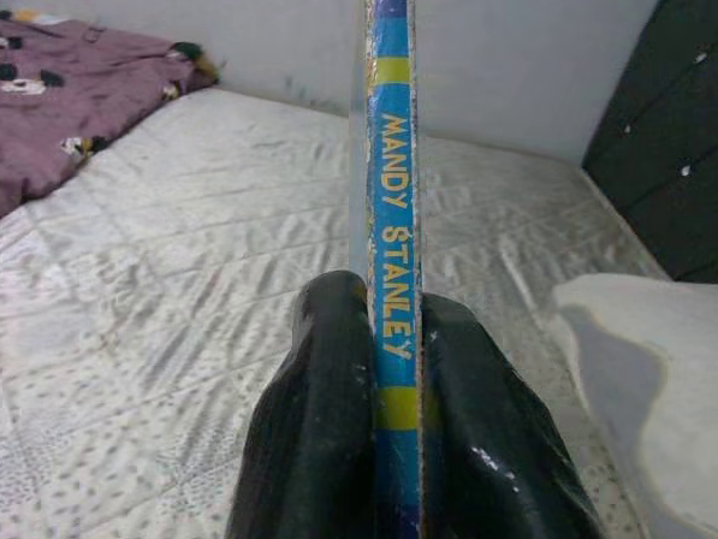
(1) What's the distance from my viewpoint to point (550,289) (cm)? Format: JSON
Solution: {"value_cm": 80.6}
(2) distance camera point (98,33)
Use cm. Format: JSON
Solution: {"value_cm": 123.4}
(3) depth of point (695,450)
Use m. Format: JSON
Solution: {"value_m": 0.425}
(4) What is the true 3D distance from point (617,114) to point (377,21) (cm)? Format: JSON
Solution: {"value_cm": 129.6}
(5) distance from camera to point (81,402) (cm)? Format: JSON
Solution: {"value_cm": 46.5}
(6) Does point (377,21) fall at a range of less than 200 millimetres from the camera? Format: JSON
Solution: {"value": true}
